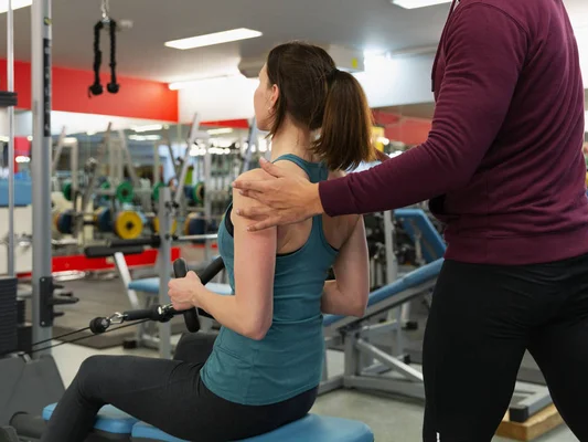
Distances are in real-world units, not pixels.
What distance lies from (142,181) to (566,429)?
24.8 feet

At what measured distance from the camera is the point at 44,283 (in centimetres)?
292

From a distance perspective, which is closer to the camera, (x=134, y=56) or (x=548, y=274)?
(x=548, y=274)

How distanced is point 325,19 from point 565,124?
6.04 m

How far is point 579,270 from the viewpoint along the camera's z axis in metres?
1.12

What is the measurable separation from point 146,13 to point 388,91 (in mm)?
3608

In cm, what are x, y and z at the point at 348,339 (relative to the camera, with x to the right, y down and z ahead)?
(29, 63, 373)

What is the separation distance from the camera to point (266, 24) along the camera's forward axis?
7.07 metres

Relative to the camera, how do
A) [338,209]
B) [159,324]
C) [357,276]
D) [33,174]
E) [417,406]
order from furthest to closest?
[159,324], [417,406], [33,174], [357,276], [338,209]

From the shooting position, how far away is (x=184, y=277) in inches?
58.3

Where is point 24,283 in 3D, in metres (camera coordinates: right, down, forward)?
(-2.97, 0.69, 7.70)

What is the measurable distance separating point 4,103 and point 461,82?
2.27 meters

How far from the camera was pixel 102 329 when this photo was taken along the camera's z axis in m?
1.65

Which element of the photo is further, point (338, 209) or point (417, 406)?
point (417, 406)

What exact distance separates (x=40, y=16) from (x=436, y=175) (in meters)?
2.36

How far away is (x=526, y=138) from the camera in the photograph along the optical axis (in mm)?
1089

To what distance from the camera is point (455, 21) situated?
108cm

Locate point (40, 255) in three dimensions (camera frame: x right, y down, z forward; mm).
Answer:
(-1059, 145, 2915)

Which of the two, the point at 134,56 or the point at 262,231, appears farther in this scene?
the point at 134,56

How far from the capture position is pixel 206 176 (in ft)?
28.2

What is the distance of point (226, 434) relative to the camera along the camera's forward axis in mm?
1394

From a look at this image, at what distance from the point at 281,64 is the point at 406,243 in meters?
4.87

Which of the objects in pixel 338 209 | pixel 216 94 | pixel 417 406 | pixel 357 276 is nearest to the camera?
pixel 338 209
